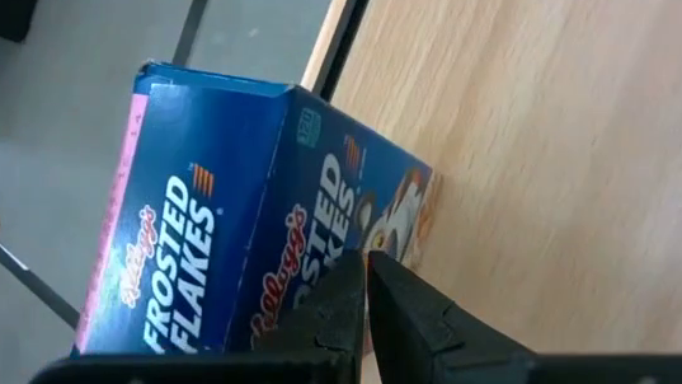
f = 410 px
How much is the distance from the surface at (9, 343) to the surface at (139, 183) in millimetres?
2179 millimetres.
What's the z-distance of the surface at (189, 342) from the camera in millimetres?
77 millimetres.
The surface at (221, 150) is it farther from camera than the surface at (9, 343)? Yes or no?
No.
